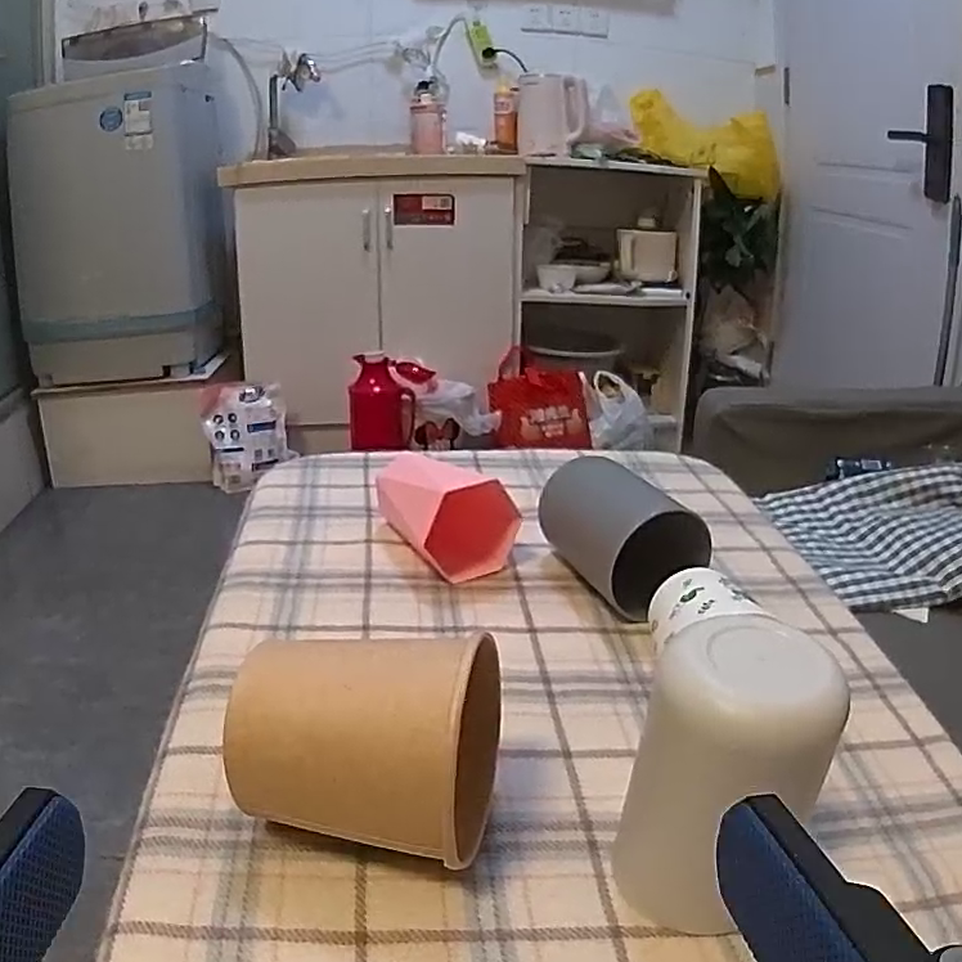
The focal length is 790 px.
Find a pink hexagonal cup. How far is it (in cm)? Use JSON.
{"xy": [459, 516], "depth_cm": 47.7}
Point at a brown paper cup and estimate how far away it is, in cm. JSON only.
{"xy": [373, 742], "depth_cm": 26.3}
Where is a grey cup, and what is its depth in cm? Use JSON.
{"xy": [608, 522], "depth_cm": 43.7}
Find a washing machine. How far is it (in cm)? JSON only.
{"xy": [108, 151], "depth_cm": 161.1}
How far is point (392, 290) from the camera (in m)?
1.906
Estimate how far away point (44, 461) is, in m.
2.020
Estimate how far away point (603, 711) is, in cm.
38.0
